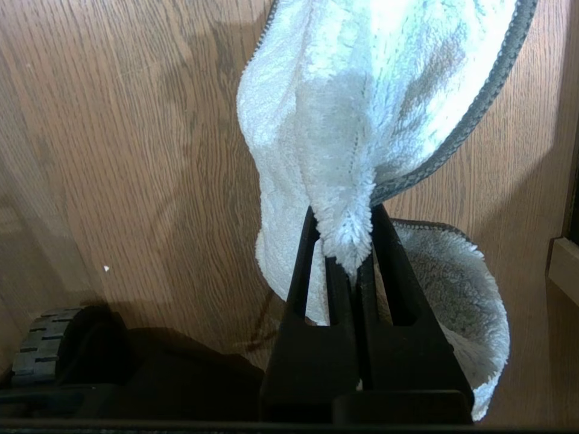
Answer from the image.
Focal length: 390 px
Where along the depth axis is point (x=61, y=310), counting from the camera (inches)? 19.2 inches.
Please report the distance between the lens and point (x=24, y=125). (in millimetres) 448 millimetres.
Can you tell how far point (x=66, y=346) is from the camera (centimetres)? 44.6 centimetres.
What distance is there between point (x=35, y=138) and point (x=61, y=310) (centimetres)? 20.6 centimetres.
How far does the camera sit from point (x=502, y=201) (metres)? 0.461 metres.
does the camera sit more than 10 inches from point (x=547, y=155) Yes.
